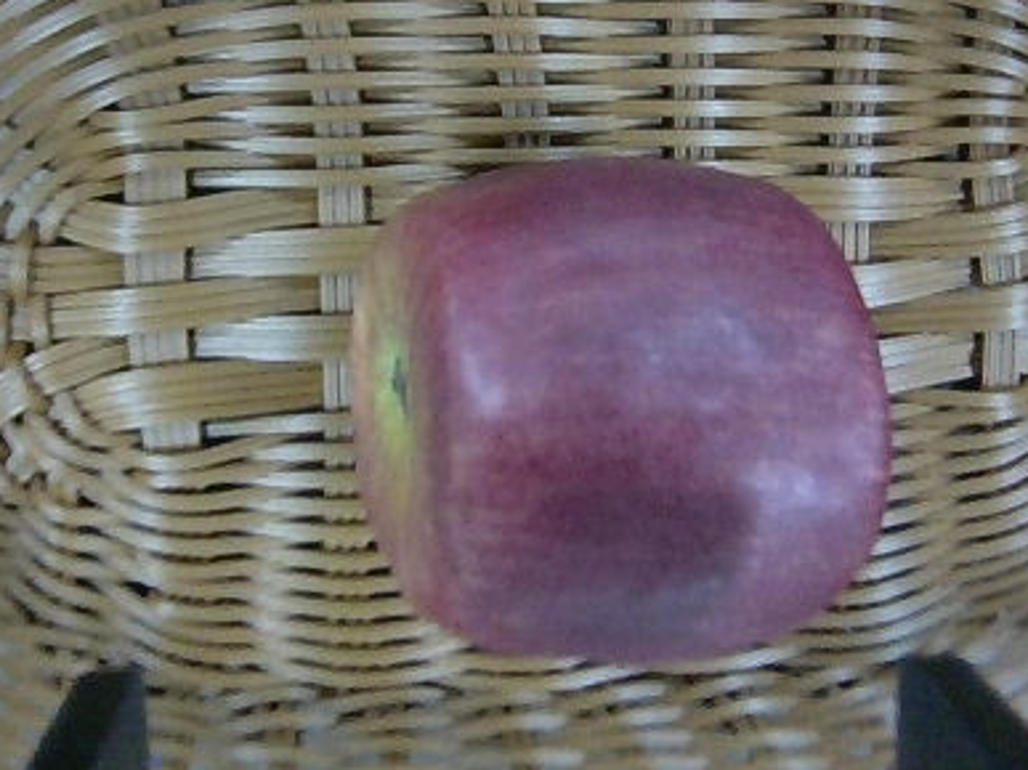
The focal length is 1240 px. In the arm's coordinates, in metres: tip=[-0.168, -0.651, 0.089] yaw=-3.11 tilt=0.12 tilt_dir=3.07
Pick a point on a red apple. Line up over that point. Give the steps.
Red apple: pixel (620, 402)
Where the gripper would land: (499, 654)
Gap right in the image ≈ 0.014 m
Gap up in the image ≈ 0.038 m
Image right, in the arm's axes = (cos(yaw), sin(yaw)) = (cos(-3.11), sin(-3.11)) = (-1.000, -0.032)
Image up, in the arm's axes = (-sin(yaw), cos(yaw)) = (0.032, -1.000)
Move = gap right · image right + gap up · image up = 0.014 · (-1.000, -0.032) + 0.038 · (0.032, -1.000) = (-0.013, -0.038) m
Goal = tip + move = (-0.168, -0.651) + (-0.013, -0.038) = (-0.181, -0.689) m
Distance to move = √((-0.013)² + (-0.038)²) = 0.040 m
Lined up before moving (within 0.02 m)? 0.040 ≥ 0.02, so no
